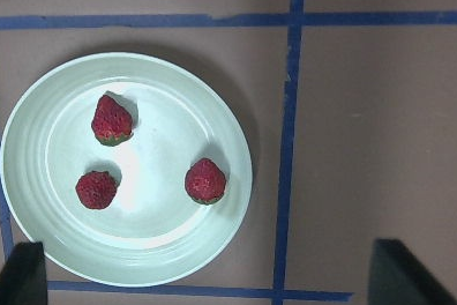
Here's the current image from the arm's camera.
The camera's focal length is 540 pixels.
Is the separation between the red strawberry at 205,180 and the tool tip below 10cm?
No.

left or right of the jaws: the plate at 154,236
Left.

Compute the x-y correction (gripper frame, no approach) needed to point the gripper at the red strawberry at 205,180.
1.2cm right and 5.4cm down.

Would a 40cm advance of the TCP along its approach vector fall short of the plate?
No.

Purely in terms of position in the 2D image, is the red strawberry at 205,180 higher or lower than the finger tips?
Higher.

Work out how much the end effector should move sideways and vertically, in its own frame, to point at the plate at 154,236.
2.8cm left and 11.3cm down.

